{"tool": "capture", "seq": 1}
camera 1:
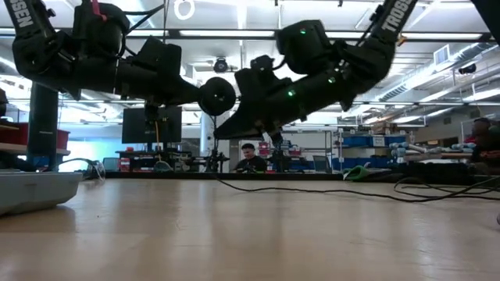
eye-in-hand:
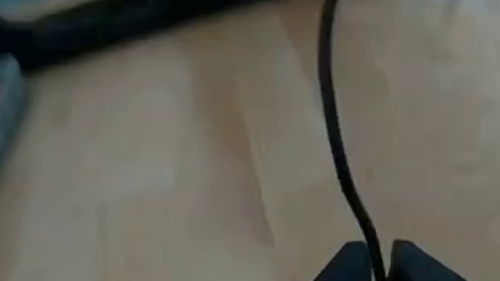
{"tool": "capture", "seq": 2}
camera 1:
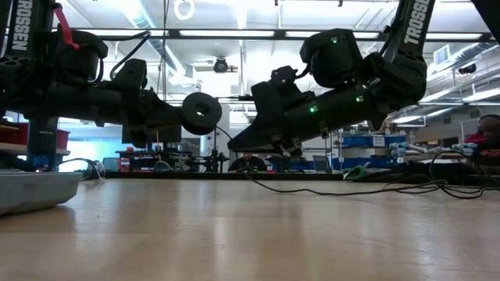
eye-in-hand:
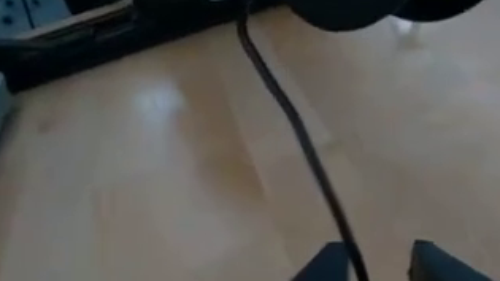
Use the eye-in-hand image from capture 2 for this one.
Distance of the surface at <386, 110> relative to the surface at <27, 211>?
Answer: Around 0.199 m
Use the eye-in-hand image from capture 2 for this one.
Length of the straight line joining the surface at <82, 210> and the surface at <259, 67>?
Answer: Around 0.145 m
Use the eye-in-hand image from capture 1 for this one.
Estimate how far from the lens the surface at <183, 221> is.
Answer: Around 0.258 m
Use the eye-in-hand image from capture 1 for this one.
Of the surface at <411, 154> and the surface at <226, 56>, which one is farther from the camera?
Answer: The surface at <226, 56>
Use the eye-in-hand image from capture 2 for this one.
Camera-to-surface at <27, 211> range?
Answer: Around 0.295 m
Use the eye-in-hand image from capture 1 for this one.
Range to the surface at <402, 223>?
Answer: Around 0.214 m
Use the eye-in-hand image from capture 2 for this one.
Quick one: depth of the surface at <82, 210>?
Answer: Around 0.280 m
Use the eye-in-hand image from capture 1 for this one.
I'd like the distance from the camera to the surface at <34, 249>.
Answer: Around 0.276 m
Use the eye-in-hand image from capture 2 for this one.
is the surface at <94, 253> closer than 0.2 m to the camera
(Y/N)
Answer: N
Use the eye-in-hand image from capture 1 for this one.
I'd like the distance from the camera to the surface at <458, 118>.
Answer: Around 0.253 m
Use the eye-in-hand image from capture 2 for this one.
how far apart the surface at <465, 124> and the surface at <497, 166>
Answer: Around 0.036 m
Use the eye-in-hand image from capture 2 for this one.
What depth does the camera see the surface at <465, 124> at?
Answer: Around 0.241 m
